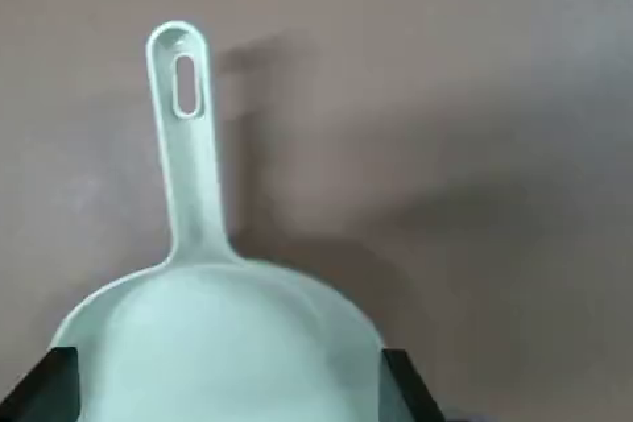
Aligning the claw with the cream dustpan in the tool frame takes one centimetre to the left and five centimetres down.
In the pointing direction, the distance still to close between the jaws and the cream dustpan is ten centimetres.
